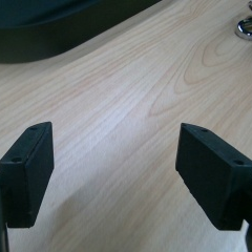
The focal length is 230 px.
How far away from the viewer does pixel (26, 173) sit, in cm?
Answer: 7
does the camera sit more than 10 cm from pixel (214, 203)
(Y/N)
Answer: N.
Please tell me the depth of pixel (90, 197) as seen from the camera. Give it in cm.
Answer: 12
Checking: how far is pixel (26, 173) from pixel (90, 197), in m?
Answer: 0.06
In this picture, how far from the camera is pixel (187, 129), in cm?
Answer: 10
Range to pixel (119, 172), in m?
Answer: 0.13
